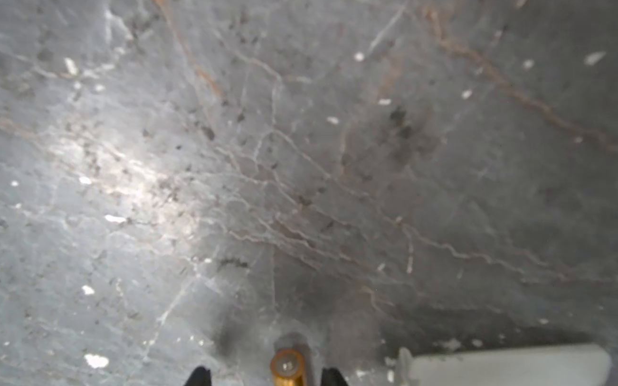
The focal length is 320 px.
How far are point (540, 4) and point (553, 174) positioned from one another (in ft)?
0.118

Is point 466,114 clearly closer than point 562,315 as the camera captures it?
Yes

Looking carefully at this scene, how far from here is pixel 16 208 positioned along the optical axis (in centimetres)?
7.6

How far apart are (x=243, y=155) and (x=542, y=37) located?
0.218ft

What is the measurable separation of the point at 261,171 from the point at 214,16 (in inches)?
1.30

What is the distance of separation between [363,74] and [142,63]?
0.048 meters

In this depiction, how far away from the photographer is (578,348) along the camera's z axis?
4.04 inches

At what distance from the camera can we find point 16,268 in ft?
0.269

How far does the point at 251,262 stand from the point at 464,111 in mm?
62

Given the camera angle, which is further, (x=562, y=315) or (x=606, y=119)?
(x=562, y=315)

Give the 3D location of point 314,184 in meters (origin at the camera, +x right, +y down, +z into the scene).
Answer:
(0.001, -0.002, 0.080)

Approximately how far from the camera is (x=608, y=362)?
104mm

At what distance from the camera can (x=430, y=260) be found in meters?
0.091

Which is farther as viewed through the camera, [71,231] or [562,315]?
[562,315]

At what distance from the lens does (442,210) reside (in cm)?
8.6

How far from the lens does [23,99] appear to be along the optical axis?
0.219 ft

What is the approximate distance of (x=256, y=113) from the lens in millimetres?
73

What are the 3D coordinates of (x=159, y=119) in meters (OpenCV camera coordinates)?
(-0.036, -0.016, 0.071)

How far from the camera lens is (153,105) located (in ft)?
0.230

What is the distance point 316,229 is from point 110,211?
0.055m

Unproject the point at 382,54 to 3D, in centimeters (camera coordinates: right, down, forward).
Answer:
(1.5, -2.7, 7.1)
